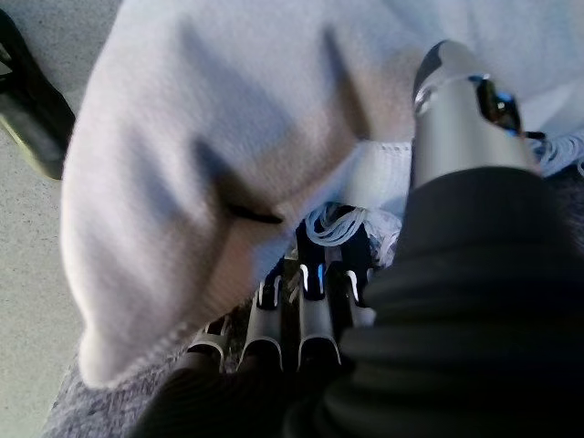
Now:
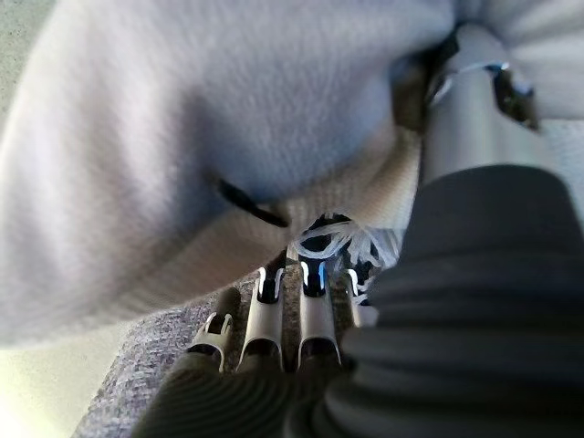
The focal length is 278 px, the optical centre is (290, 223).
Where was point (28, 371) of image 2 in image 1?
out of view
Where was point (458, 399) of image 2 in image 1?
on the gripper
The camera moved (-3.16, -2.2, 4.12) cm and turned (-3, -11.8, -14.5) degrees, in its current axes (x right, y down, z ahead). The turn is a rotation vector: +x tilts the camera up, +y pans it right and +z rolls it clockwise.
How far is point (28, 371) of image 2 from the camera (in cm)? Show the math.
Match in image 1: out of view, so can't triangulate
Depth: about 49.8 cm
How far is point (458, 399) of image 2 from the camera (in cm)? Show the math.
Match in image 1: it moves with the camera, so can't triangulate
Depth: about 4.0 cm
